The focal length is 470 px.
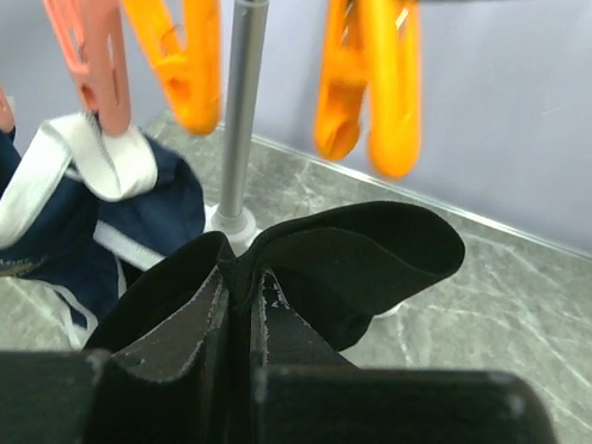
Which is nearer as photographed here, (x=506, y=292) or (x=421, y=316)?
(x=421, y=316)

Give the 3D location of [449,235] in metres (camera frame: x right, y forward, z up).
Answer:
(0.052, 0.165, -0.005)

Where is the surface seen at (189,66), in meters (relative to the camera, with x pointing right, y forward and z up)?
(-0.029, 0.125, 0.042)

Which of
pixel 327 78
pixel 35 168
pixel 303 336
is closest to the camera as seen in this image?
pixel 303 336

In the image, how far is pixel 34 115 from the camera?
42.4 cm

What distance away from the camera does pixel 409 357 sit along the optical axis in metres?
0.437

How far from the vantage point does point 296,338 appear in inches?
3.46

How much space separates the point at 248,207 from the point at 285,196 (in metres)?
0.053

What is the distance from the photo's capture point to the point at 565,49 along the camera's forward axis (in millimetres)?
520

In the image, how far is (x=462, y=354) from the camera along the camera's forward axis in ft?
1.480

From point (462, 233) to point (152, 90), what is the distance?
436mm

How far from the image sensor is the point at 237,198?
446mm

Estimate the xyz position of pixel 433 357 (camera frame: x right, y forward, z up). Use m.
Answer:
(0.127, 0.442, -0.125)

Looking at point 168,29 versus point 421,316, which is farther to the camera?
point 421,316

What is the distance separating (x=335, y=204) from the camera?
581mm

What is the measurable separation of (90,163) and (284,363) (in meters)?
0.131

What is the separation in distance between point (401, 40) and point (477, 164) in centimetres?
57.4

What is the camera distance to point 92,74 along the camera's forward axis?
153 millimetres

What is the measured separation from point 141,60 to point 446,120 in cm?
38.9

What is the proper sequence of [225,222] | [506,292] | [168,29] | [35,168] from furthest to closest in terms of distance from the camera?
1. [506,292]
2. [225,222]
3. [35,168]
4. [168,29]

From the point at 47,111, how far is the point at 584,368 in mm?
578

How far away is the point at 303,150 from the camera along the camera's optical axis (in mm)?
705

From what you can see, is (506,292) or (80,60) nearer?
(80,60)
